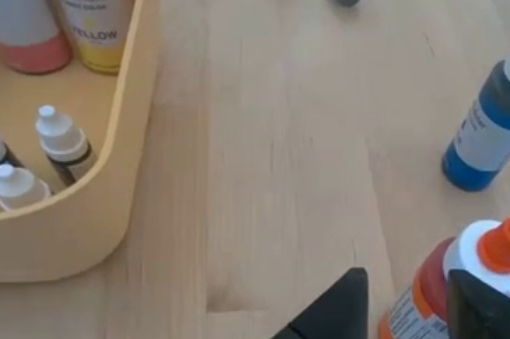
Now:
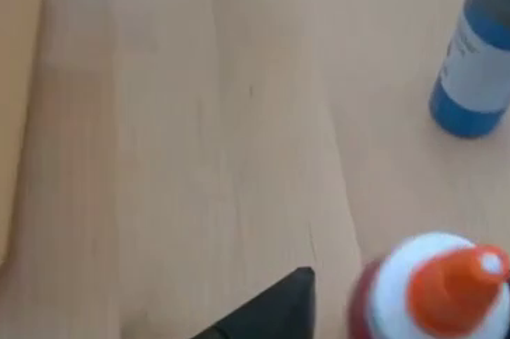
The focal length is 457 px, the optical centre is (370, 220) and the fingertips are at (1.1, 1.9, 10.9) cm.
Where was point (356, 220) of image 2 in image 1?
[387, 240]
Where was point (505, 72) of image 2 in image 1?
[502, 144]
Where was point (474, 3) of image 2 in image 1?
[487, 95]
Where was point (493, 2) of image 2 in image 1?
[500, 95]
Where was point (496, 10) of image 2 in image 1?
[501, 101]
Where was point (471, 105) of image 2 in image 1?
[476, 165]
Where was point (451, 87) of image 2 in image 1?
[463, 151]
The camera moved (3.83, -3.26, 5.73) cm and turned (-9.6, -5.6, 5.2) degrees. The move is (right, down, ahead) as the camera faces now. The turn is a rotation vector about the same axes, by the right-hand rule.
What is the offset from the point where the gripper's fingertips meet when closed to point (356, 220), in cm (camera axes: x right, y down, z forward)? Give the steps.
Match in image 1: (387, 240)
Lens distortion: small
Corrected for the turn = (387, 240) rotated by (9.6, 5.6, -5.2) degrees = (431, 159)
Shift in x = 431 − 356 = 75 px
Pixels from centre = 431 − 370 = 61 px
Depth = (focal length × move right − pixels from centre × move ahead) / shift = (457 × 3.83 − 61 × 5.73) / 75 = (1750.31 − 349.53) / 75 = 1400.78 / 75 = 18.7 cm
Right of the camera = (x − centre x) × depth / focal length = (356 − 370) × 18.7 / 457 = -0.6 cm
Down from the camera = (y − centre y) × depth / focal length = (220 − 220) × 18.7 / 457 = 0.0 cm
From the fingertips = (right, down, depth) − fingertips = (-0.6, 0.0, 18.7) − (1.1, 1.9, 10.9) = (-1.7, -1.9, 7.8) cm
Between the fingers? no
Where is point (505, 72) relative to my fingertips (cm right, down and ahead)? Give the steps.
Match in image 1: (502, 144)
Lens distortion: small
Corrected for the turn = (502, 144) rotated by (9.6, 5.6, -5.2) degrees = (548, 43)
Shift in x = 548 − 505 = 43 px
Pixels from centre = 548 − 370 = 178 px
Depth = (focal length × move right − pixels from centre × move ahead) / shift = (457 × 3.83 − 178 × 5.73) / 43 = (1750.31 − 1019.94) / 43 = 730.37 / 43 = 17.0 cm
Right of the camera = (x − centre x) × depth / focal length = (505 − 370) × 17.0 / 457 = 5.0 cm
Down from the camera = (y − centre y) × depth / focal length = (72 − 220) × 17.0 / 457 = -5.5 cm
From the fingertips = (right, down, depth) − fingertips = (5.0, -5.5, 17.0) − (1.1, 1.9, 10.9) = (3.9, -7.4, 6.1) cm
Between the fingers? no
